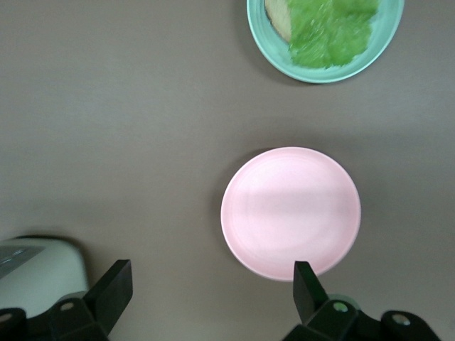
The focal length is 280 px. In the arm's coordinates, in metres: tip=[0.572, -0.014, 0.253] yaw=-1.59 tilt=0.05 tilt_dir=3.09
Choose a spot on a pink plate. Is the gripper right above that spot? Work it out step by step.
Pink plate: pixel (291, 204)
Where the gripper would land: (223, 190)
Error right in the image ~ 0.104 m
Error up in the image ~ -0.023 m
Image right, in the arm's axes = (cos(yaw), sin(yaw)) = (cos(-1.59), sin(-1.59)) = (-0.019, -1.000)
Image up, in the arm's axes = (-sin(yaw), cos(yaw)) = (1.000, -0.019)
Move = error right * image right + error up * image up = 0.104 * (-0.019, -1.000) + (-0.023) * (1.000, -0.019) = (-0.025, -0.104) m
Goal = tip + move = (0.572, -0.014) + (-0.025, -0.104) = (0.547, -0.118) m
Distance to move = sqrt((-0.025)**2 + (-0.104)**2) = 0.107 m
Lined up (within 0.02 m)? 0.107 >= 0.02, so no
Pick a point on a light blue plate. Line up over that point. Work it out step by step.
Light blue plate: pixel (274, 47)
Where the gripper would land: (223, 190)
Error right in the image ~ 0.073 m
Error up in the image ~ 0.199 m
Image right, in the arm's axes = (cos(yaw), sin(yaw)) = (cos(-1.59), sin(-1.59)) = (-0.019, -1.000)
Image up, in the arm's axes = (-sin(yaw), cos(yaw)) = (1.000, -0.019)
Move = error right * image right + error up * image up = 0.073 * (-0.019, -1.000) + 0.199 * (1.000, -0.019) = (0.198, -0.077) m
Goal = tip + move = (0.572, -0.014) + (0.198, -0.077) = (0.770, -0.091) m
Distance to move = sqrt(0.198**2 + (-0.077)**2) = 0.212 m
Already lined up (within 0.02 m)? 0.212 >= 0.02, so no
